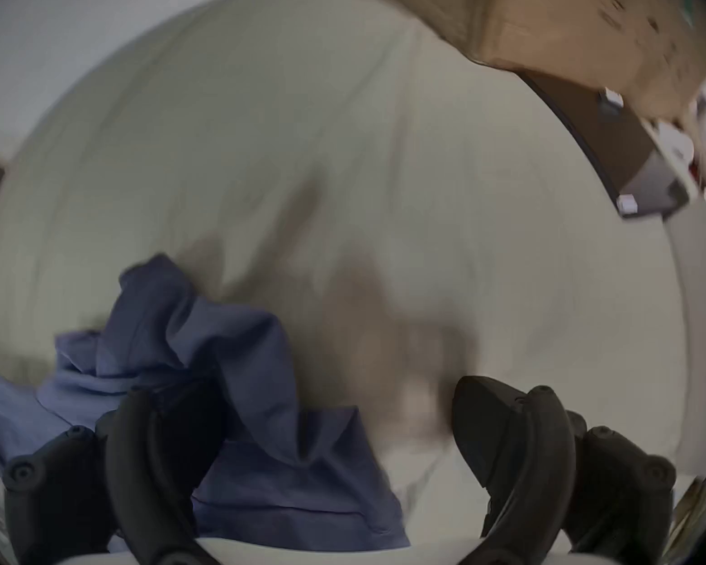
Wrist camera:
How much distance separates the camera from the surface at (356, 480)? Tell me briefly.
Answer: Approximately 0.073 meters.
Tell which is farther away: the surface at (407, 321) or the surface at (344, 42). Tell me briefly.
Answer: The surface at (344, 42), I'd say.
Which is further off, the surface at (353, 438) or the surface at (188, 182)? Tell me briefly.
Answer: The surface at (188, 182) is farther.
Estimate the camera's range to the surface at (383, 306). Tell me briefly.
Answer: I'd say 0.093 meters.
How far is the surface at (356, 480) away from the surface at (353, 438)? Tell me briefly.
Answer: 0.016 meters
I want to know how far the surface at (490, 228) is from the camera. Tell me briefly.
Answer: 0.099 meters, roughly.
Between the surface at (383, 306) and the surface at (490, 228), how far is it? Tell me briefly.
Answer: It comes to 0.058 meters.
